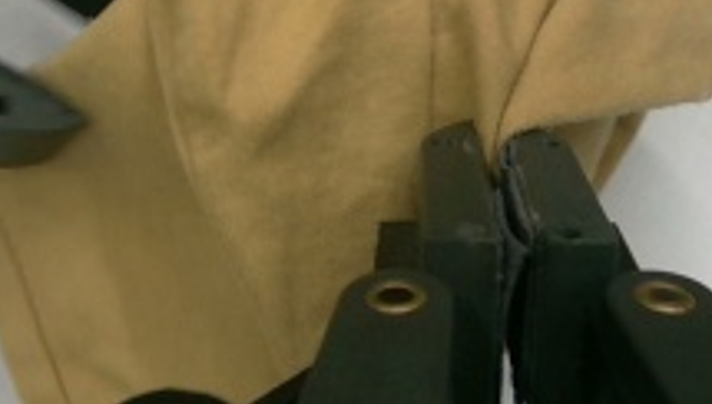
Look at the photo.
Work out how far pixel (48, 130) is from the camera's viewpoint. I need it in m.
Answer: 0.125
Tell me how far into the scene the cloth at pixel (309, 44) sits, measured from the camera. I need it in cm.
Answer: 10.1
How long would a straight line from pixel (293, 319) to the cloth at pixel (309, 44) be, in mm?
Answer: 40
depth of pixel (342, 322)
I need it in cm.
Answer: 6.9
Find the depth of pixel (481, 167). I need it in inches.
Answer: 3.7
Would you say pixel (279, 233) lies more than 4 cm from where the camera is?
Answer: Yes.
